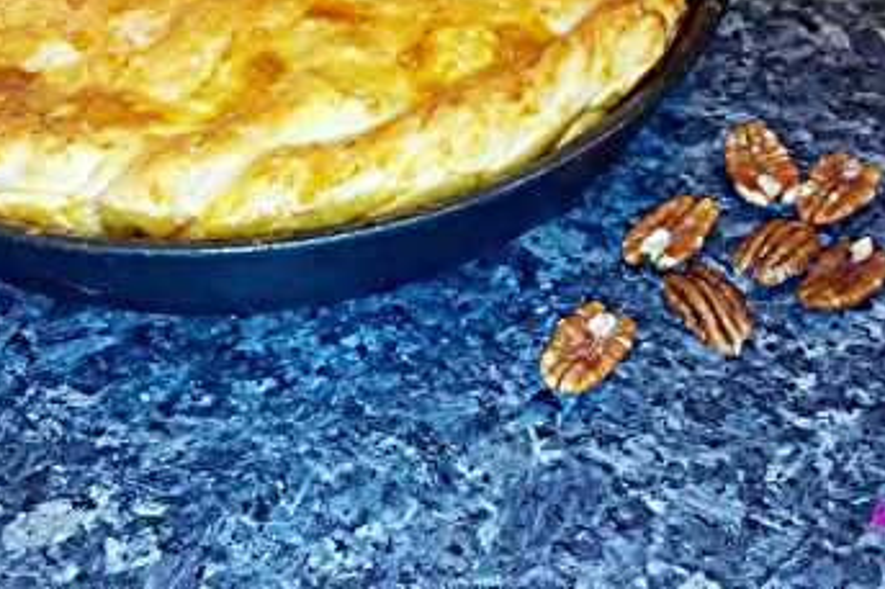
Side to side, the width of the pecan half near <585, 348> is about 19 millimeters.
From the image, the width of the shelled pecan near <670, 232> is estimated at 16 millimeters.
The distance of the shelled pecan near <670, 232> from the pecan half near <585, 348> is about 52 millimeters.
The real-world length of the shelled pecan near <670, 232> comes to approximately 30 millimeters.
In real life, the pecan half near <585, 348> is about 28 millimeters long.
